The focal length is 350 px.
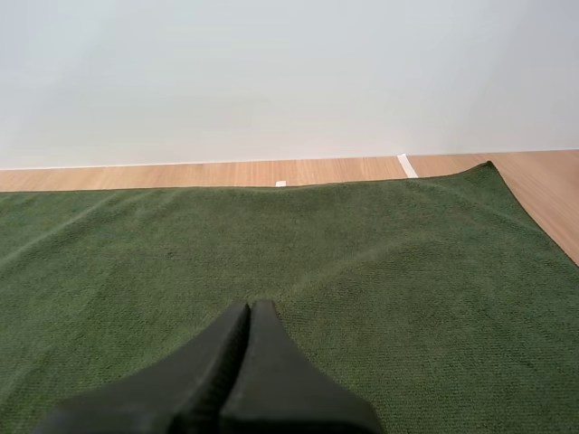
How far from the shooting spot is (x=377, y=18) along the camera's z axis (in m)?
0.380

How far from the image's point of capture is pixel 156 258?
1.047 feet

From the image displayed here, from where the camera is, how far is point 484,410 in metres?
0.205

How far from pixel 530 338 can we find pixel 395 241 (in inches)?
5.09

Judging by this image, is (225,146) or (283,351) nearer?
(283,351)

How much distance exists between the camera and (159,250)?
32.9 cm

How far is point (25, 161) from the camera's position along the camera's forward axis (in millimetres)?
473

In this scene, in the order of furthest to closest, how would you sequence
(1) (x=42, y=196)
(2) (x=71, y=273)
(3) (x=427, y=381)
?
(1) (x=42, y=196) > (2) (x=71, y=273) > (3) (x=427, y=381)

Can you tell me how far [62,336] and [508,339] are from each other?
316mm

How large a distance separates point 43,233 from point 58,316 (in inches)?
4.97

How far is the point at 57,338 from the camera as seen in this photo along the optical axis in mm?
248

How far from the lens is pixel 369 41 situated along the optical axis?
0.394 m

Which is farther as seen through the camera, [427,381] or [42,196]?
[42,196]

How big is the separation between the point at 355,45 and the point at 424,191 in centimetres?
18.4

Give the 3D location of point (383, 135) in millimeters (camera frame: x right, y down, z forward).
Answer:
(118, -112, 461)

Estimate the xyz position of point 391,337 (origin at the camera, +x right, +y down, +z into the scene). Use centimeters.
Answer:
(6.9, 8.3, 24.7)

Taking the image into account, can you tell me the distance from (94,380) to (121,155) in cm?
32.9

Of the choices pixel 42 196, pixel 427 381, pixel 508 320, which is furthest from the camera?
pixel 42 196

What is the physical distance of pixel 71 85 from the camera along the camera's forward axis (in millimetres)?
417

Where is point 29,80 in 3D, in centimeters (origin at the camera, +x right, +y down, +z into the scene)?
(-31.4, -16.6, 41.3)

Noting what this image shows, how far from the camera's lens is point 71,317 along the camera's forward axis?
0.263m

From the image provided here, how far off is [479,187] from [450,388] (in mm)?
263

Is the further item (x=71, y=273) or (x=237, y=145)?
(x=237, y=145)
